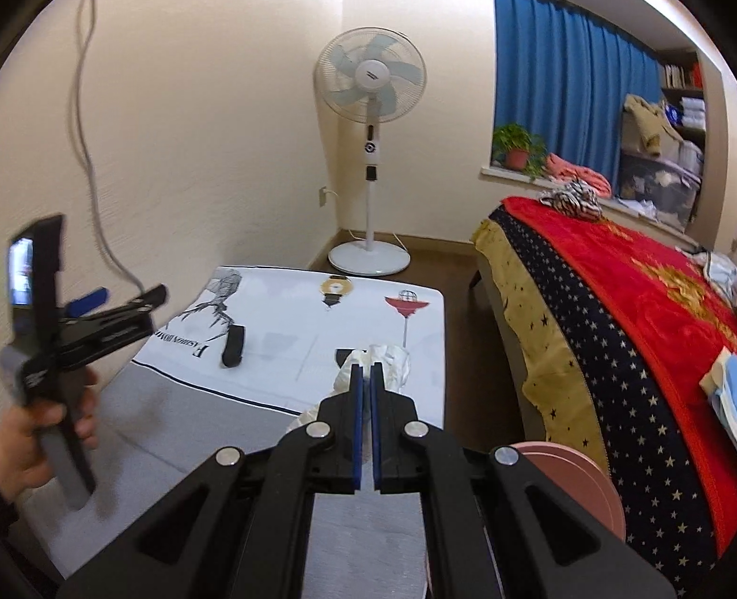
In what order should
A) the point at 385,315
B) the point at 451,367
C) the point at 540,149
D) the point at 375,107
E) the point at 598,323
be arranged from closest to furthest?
the point at 598,323, the point at 385,315, the point at 451,367, the point at 375,107, the point at 540,149

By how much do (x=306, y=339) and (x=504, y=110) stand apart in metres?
2.080

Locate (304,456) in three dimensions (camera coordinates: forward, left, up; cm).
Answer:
(6.7, 1.7, -4.1)

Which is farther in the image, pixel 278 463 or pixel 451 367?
pixel 451 367

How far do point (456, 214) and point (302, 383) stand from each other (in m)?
1.349

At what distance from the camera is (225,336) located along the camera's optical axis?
42.3cm

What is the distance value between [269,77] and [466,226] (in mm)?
1205

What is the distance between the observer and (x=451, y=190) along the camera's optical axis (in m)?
1.387

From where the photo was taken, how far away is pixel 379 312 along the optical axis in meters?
0.484

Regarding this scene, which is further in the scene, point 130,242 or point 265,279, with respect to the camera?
point 265,279

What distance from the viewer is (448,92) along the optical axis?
1111 millimetres

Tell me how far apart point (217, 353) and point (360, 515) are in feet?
1.000

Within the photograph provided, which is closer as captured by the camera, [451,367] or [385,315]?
[385,315]

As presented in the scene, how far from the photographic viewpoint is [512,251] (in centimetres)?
74.3

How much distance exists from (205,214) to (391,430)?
1.961 feet

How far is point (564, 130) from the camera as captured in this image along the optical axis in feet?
4.921

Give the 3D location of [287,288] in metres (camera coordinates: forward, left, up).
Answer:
(0.538, 0.154, 0.020)

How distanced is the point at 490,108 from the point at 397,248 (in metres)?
0.898

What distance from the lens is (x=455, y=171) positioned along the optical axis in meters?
1.329

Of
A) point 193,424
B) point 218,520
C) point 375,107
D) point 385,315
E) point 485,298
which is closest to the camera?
point 218,520

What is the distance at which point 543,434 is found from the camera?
40.7 cm

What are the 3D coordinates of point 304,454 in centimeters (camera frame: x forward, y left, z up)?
(6.8, 1.7, -4.1)

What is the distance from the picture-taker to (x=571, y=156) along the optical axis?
157.8 centimetres
